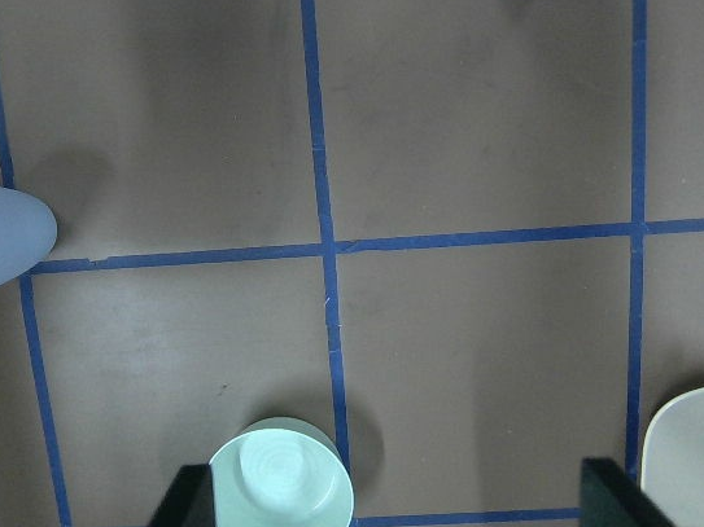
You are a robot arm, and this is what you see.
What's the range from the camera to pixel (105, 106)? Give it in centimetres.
45.3

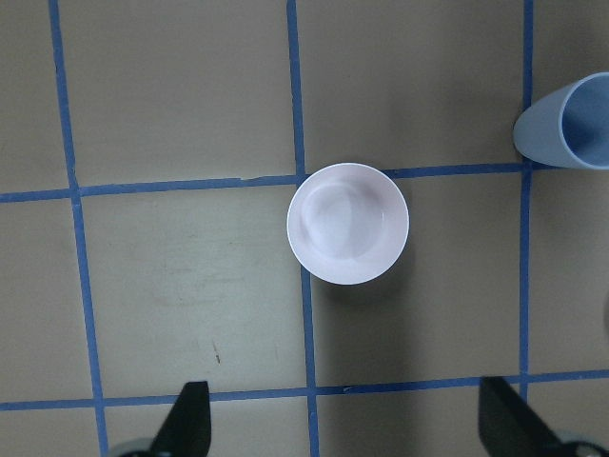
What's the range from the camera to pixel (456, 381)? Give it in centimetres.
49.8

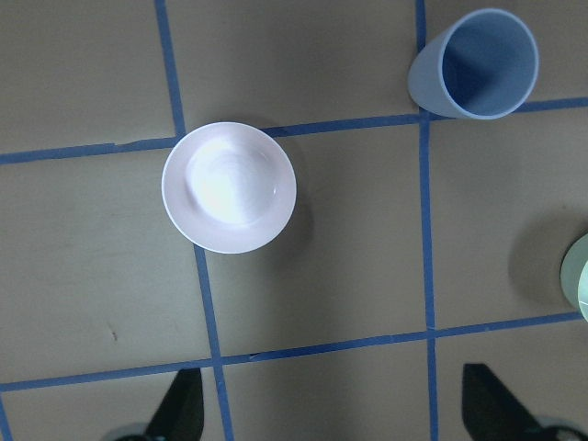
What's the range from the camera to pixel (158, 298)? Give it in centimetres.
44.6

